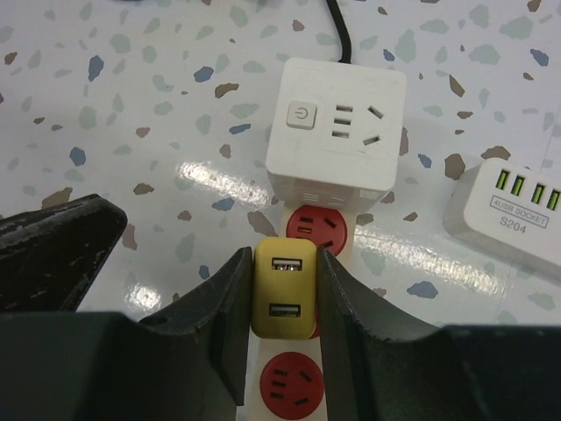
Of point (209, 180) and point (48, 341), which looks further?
point (209, 180)

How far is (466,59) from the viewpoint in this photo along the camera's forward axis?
0.25 metres

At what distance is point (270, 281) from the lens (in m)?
0.13

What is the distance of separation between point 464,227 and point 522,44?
0.15 m

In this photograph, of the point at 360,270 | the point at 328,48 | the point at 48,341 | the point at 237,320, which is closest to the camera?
the point at 48,341

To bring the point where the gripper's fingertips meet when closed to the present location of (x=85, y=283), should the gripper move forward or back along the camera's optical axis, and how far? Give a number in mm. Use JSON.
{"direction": "back", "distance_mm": 60}

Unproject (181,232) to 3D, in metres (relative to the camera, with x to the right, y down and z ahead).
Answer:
(-0.076, 0.012, 0.245)

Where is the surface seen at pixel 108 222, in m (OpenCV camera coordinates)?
(-0.047, 0.002, 0.089)

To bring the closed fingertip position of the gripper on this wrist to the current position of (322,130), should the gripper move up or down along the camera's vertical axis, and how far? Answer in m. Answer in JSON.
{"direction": "up", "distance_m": 0.056}

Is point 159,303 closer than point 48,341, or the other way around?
point 48,341

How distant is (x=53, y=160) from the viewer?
0.26 metres

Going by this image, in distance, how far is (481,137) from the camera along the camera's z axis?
242 mm

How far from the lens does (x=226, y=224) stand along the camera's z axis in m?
0.24

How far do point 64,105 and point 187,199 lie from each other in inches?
5.04

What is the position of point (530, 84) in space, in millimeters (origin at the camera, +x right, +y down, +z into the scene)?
(175, -94, 245)

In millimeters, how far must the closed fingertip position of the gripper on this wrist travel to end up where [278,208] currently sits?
97

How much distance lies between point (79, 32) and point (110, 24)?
26 mm

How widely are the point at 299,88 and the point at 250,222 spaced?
109mm

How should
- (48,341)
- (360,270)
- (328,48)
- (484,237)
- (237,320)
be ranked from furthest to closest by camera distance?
(328,48)
(360,270)
(484,237)
(237,320)
(48,341)

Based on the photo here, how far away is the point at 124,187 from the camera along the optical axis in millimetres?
253

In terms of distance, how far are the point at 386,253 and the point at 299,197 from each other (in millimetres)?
81

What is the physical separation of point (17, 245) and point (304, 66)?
13.4 centimetres

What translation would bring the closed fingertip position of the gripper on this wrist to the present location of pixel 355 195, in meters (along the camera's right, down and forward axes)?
(0.034, -0.028, 0.015)

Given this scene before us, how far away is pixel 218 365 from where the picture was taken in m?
0.07

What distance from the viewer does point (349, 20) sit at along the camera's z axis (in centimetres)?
26.2

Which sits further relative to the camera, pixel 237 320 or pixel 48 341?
pixel 237 320

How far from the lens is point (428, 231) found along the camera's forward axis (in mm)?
234
